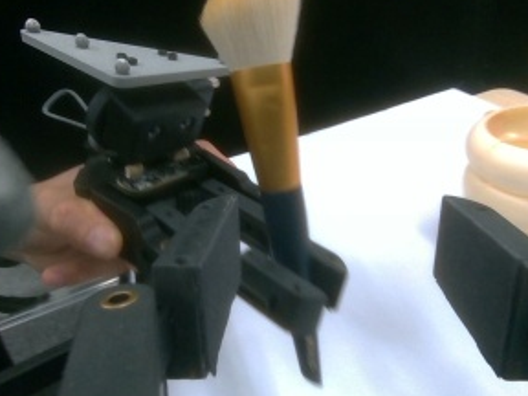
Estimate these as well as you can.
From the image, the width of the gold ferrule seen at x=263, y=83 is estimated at 2.0cm.
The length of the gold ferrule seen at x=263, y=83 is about 4.6cm.
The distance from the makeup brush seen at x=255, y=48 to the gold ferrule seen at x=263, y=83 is 1.2cm.
